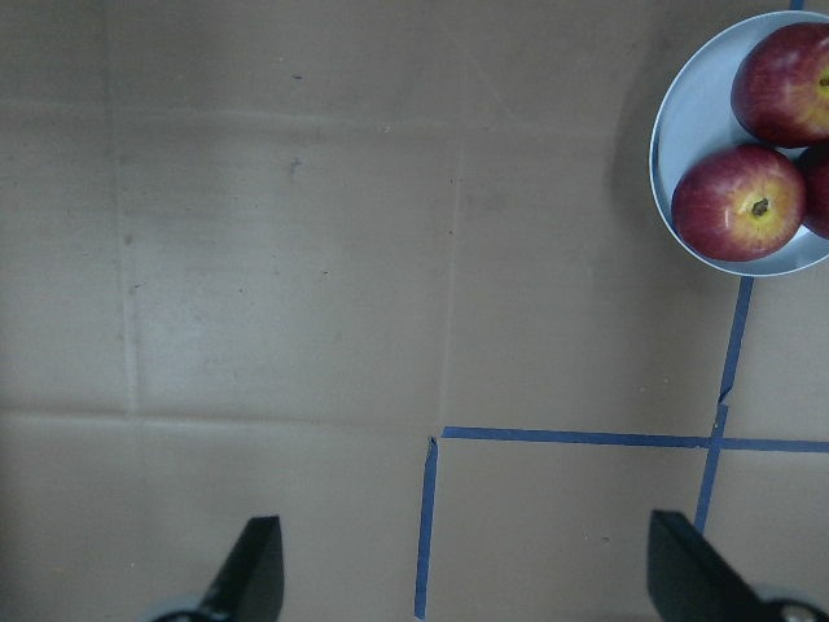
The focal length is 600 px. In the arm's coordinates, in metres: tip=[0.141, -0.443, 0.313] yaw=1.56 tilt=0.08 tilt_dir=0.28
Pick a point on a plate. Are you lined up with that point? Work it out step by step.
Plate: pixel (697, 123)
Going straight down, the gripper lands at: (426, 315)
Gap right in the picture: about 0.197 m
Gap up in the picture: about 0.139 m
Picture right, in the arm's axes = (cos(yaw), sin(yaw)) = (cos(1.56), sin(1.56)) = (0.011, 1.000)
Picture up, in the arm's axes = (-sin(yaw), cos(yaw)) = (-1.000, 0.011)
Move = gap right * picture right + gap up * picture up = 0.197 * (0.011, 1.000) + 0.139 * (-1.000, 0.011) = (-0.137, 0.199) m
Target = tip + move = (0.141, -0.443) + (-0.137, 0.199) = (0.004, -0.244) m
Length of the move = sqrt((-0.137)^2 + 0.199^2) = 0.242 m
Lined up (within 0.02 m)? 0.242 >= 0.02, so no
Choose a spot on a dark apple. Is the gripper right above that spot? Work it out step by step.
Dark apple: pixel (738, 206)
Going straight down, the gripper lands at: (426, 315)
Gap right in the picture: about 0.199 m
Gap up in the picture: about 0.080 m
Picture right, in the arm's axes = (cos(yaw), sin(yaw)) = (cos(1.56), sin(1.56)) = (0.011, 1.000)
Picture up, in the arm's axes = (-sin(yaw), cos(yaw)) = (-1.000, 0.011)
Move = gap right * picture right + gap up * picture up = 0.199 * (0.011, 1.000) + 0.080 * (-1.000, 0.011) = (-0.078, 0.200) m
Target = tip + move = (0.141, -0.443) + (-0.078, 0.200) = (0.063, -0.243) m
Length of the move = sqrt((-0.078)^2 + 0.200^2) = 0.215 m
Lined up (within 0.02 m)? 0.215 >= 0.02, so no
